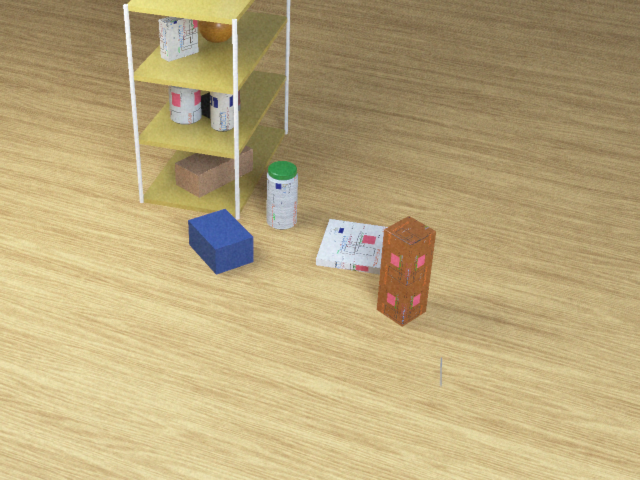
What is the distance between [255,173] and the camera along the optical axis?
237.1 centimetres

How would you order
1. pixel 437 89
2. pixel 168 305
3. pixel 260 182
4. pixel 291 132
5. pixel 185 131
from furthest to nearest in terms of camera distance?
pixel 437 89, pixel 291 132, pixel 260 182, pixel 185 131, pixel 168 305

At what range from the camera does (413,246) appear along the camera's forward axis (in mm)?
1828

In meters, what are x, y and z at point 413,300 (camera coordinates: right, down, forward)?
(0.184, 0.119, 1.920)

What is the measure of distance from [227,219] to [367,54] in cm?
108.2

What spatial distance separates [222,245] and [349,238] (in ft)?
0.968

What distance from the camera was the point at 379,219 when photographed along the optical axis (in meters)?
2.247

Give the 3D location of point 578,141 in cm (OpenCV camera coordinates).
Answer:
(68.5, -26.1, 258.5)

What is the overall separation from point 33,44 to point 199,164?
0.989 metres

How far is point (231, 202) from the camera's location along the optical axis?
7.420 ft

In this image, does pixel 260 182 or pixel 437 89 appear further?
pixel 437 89

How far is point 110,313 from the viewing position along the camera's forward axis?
1937mm

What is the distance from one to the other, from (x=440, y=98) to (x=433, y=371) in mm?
1138

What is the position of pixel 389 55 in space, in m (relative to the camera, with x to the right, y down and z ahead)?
(0.213, -0.565, 2.986)

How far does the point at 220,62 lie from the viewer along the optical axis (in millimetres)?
2151

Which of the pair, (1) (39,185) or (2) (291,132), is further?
(2) (291,132)

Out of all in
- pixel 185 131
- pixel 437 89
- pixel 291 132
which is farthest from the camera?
pixel 437 89

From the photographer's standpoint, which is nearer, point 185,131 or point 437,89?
point 185,131

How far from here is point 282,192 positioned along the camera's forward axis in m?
2.133

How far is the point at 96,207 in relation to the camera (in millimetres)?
2244

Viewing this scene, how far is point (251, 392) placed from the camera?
177.0 cm

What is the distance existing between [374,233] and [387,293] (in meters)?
0.269

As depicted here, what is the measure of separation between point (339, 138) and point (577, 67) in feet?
2.885
